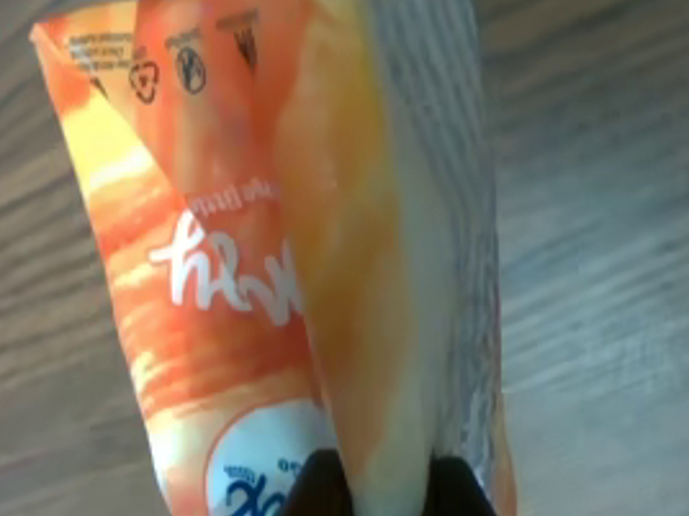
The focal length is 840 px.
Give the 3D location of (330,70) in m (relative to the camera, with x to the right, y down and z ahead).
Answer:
(-0.001, -0.019, 0.082)

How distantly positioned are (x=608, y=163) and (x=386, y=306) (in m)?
0.102

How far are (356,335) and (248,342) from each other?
0.020 m

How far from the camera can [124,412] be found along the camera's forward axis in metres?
0.242

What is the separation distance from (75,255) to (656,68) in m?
0.144

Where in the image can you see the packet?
[271, 224]

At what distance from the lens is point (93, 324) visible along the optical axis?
226 millimetres

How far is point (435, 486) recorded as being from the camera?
0.273 feet

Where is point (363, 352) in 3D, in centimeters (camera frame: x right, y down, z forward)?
(0.2, 0.9, 8.4)

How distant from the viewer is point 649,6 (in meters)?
0.151

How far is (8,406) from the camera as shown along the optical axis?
0.251 m

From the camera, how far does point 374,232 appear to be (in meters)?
0.084

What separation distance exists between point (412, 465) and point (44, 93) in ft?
0.463

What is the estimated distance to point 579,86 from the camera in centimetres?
16.2

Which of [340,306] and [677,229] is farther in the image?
[677,229]

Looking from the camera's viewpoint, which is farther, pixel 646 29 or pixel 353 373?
pixel 646 29

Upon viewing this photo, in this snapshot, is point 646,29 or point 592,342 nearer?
point 646,29

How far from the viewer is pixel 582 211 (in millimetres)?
177
